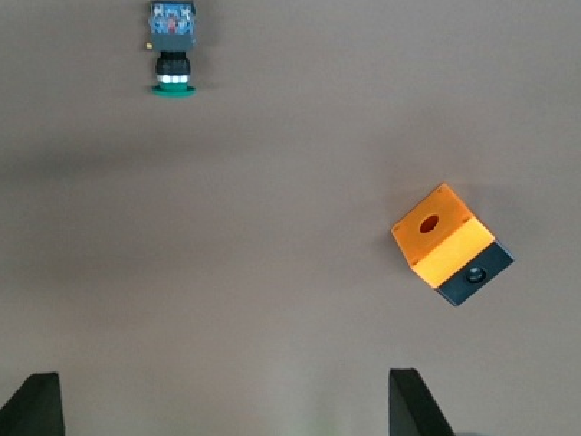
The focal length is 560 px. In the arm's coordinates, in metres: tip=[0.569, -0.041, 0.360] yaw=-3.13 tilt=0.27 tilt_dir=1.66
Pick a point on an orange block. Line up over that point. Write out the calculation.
Orange block: at (439, 236)
Where the gripper would land: (237, 89)
Error right in the picture: about 0.177 m
Error up in the picture: about -0.121 m
Picture right, in the arm's axes = (cos(yaw), sin(yaw)) = (cos(-3.13), sin(-3.13)) = (-1.000, -0.012)
Picture up, in the arm's axes = (-sin(yaw), cos(yaw)) = (0.012, -1.000)
Move = error right * picture right + error up * picture up = 0.177 * (-1.000, -0.012) + (-0.121) * (0.012, -1.000) = (-0.178, 0.119) m
Target = tip + move = (0.569, -0.041) + (-0.178, 0.119) = (0.391, 0.078) m
Length of the move = sqrt((-0.178)^2 + 0.119^2) = 0.214 m
Lined up to begin with (within 0.02 m)? 0.214 >= 0.02, so no
